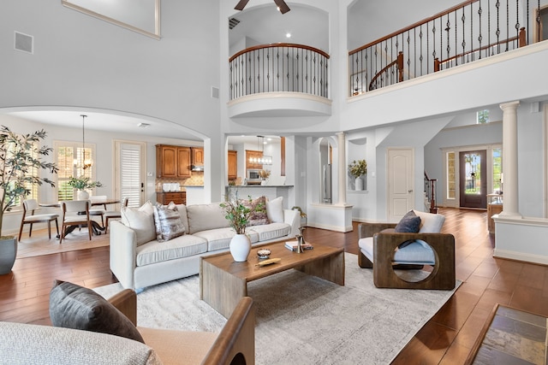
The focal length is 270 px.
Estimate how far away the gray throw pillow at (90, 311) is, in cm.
89.1
